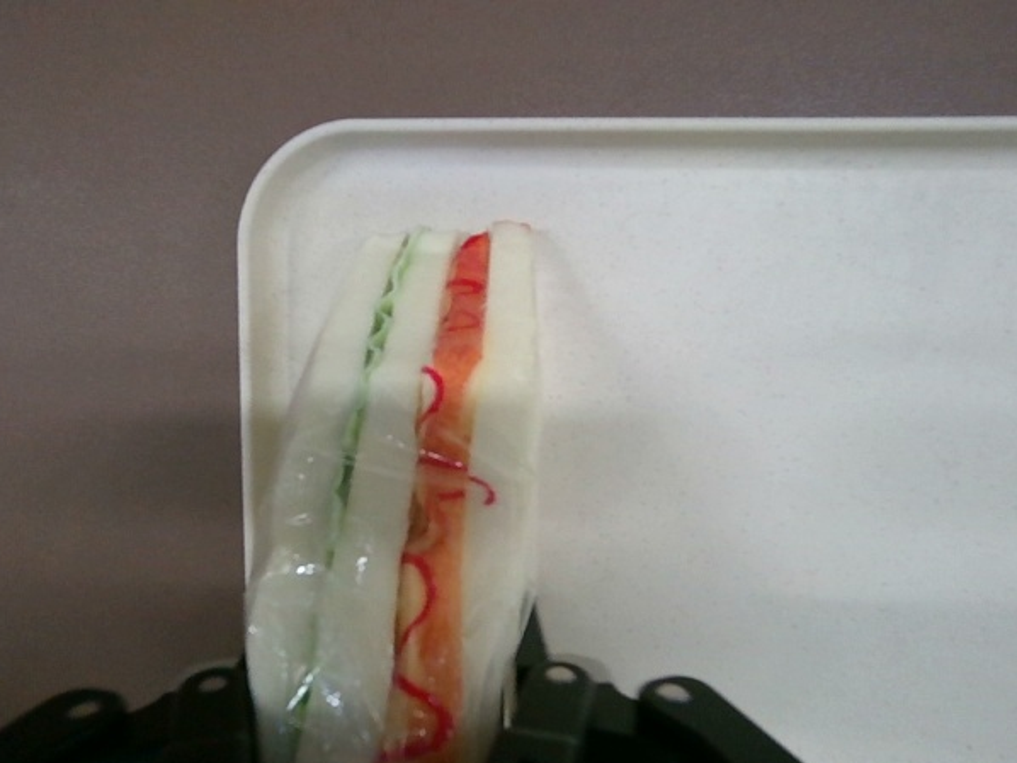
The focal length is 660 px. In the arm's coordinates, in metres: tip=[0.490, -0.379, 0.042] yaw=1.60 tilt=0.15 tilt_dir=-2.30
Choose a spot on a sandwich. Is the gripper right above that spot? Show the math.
Sandwich: at (405, 510)
Going straight down, the gripper lands at: (445, 627)
Error right in the picture ≈ 0.002 m
Error up in the picture ≈ 0.039 m
Picture right, in the arm's axes = (cos(yaw), sin(yaw)) = (cos(1.60), sin(1.60)) = (-0.029, 1.000)
Picture up, in the arm's axes = (-sin(yaw), cos(yaw)) = (-1.000, -0.029)
Move = error right × picture right + error up × picture up = 0.002 × (-0.029, 1.000) + 0.039 × (-1.000, -0.029) = (-0.039, 0.001) m
Goal = tip + move = (0.490, -0.379) + (-0.039, 0.001) = (0.451, -0.378) m
Distance to move = √((-0.039)² + 0.001²) = 0.039 m
Lined up (within 0.02 m)? 0.039 ≥ 0.02, so no
